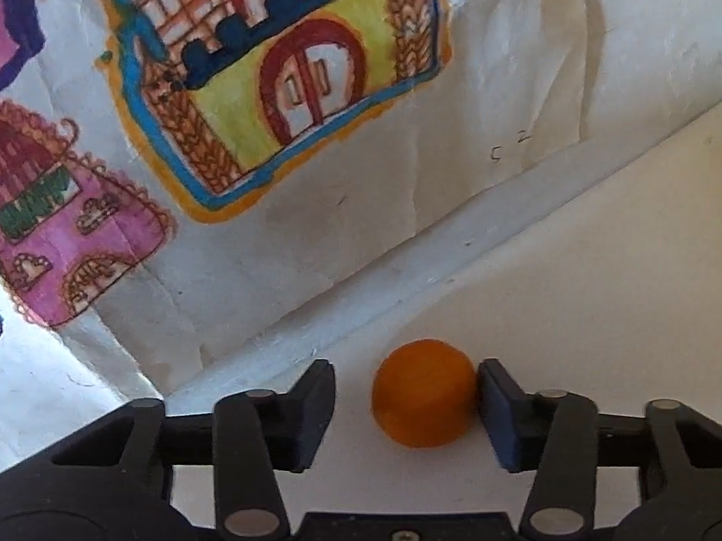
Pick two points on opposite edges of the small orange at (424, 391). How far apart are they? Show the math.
Real size: about 3.3 cm
Endpoints: (424, 339), (424, 446)
Apparent size = 446 - 339 = 107 px
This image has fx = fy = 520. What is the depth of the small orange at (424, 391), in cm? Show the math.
Distance = focal length * real size / apparent size = 520 * 3.3 / 107 = 16.0 cm
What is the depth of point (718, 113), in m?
0.221
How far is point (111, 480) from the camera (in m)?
0.056
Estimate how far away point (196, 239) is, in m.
0.127
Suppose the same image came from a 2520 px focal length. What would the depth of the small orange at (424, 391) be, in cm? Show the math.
Distance = focal length * real size / apparent size = 2520 * 3.3 / 107 = 77.7 cm
